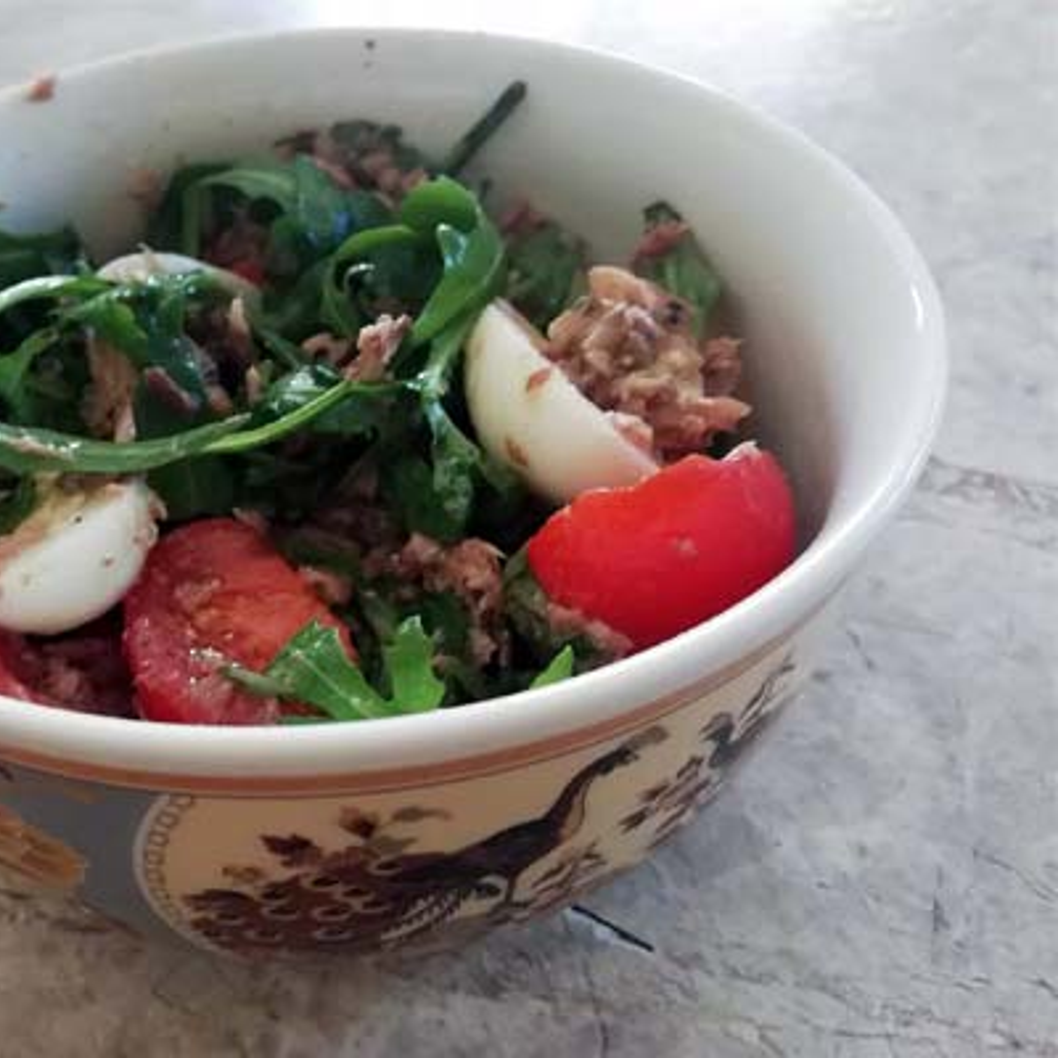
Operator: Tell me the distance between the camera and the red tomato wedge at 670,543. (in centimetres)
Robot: 31.7 centimeters.
